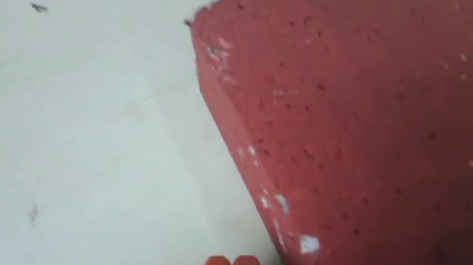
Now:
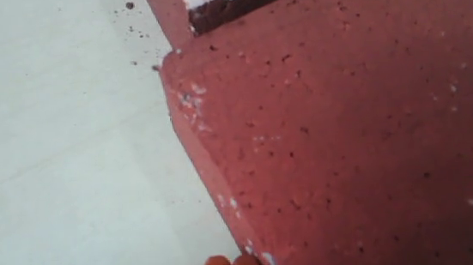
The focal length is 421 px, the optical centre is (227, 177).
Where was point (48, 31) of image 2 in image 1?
out of view
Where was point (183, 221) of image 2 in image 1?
hidden
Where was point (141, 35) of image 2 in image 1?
out of view
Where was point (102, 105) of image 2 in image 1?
hidden
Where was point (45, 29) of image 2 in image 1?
out of view
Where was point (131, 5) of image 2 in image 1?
out of view
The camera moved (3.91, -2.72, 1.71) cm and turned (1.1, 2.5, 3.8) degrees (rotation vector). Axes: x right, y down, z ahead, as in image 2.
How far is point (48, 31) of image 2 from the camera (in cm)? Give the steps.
Match in image 1: out of view, so can't triangulate
Depth: about 17.4 cm
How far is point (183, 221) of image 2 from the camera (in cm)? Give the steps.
Match in image 1: hidden, so can't triangulate
Depth: about 15.0 cm
